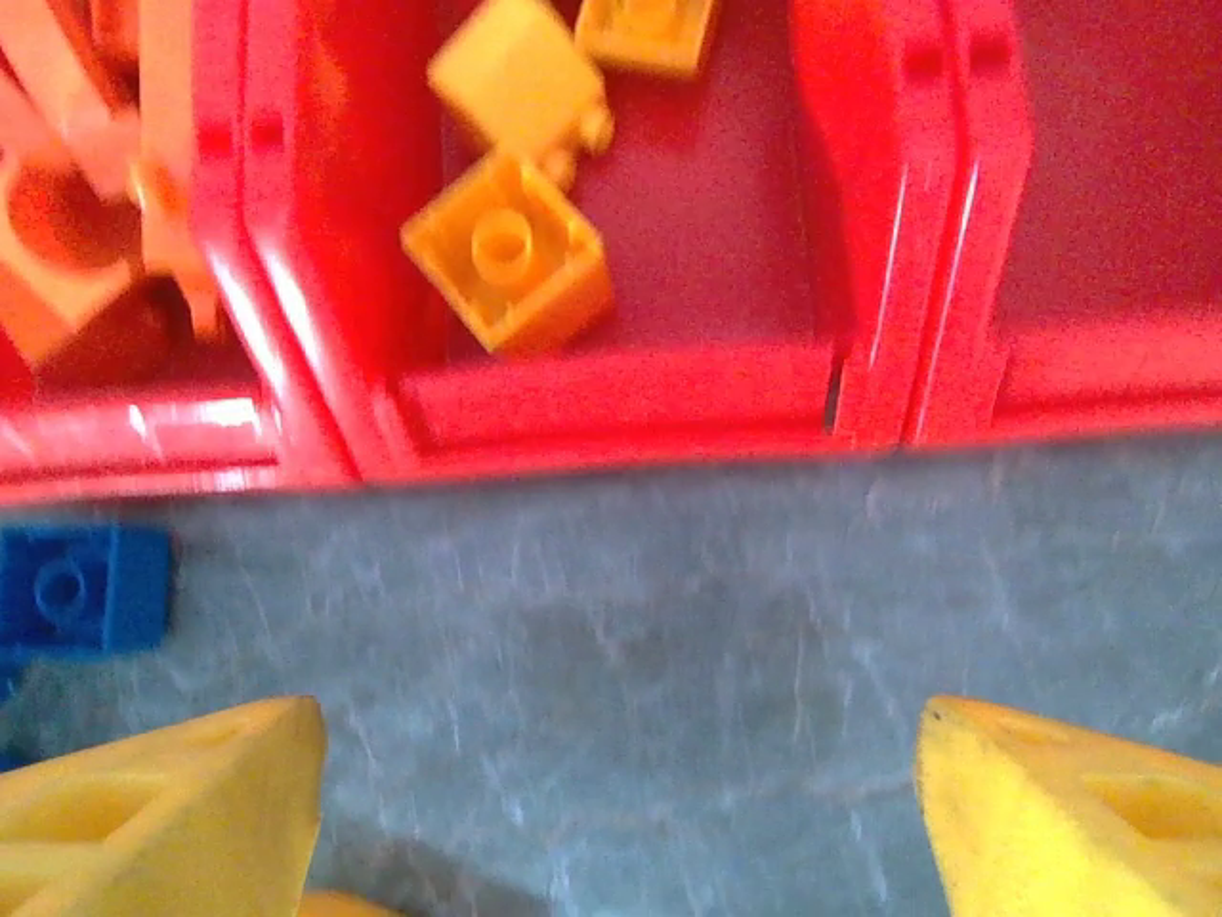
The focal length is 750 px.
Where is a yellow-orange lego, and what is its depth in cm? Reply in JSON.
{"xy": [506, 249], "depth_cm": 16.3}
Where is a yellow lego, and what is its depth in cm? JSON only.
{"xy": [510, 75], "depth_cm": 18.1}
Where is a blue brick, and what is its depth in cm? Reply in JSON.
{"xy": [83, 587], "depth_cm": 18.2}
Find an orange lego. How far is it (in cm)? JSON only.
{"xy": [83, 100], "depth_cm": 17.7}
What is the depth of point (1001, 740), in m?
0.077
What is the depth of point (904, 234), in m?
0.127
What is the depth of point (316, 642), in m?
0.197
